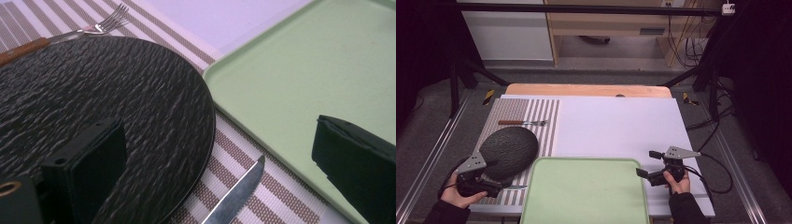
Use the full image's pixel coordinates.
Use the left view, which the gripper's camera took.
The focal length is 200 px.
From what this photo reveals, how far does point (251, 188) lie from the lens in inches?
6.30

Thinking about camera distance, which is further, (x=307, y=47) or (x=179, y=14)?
(x=179, y=14)

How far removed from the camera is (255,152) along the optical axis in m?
0.179

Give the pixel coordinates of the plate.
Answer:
[116, 103]

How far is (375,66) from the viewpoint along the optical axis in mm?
256

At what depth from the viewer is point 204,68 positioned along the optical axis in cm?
23.6

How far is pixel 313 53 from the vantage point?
0.859ft

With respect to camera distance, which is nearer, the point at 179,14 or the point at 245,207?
the point at 245,207

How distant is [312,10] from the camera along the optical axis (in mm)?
326

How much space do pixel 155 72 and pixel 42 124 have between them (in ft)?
0.354

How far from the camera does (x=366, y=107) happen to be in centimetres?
21.5

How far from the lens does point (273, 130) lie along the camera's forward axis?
0.191m

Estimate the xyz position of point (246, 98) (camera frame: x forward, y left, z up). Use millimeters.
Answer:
(212, -50, 14)

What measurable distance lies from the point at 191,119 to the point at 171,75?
0.180ft

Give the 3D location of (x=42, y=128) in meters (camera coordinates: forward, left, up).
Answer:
(0.165, 0.128, -0.013)

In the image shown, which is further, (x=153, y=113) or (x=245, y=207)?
(x=153, y=113)

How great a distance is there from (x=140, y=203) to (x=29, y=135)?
108 millimetres

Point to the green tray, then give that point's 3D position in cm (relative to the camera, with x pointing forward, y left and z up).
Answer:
(303, 69), at (24.3, -12.6, 5.1)

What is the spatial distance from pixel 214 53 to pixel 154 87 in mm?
96
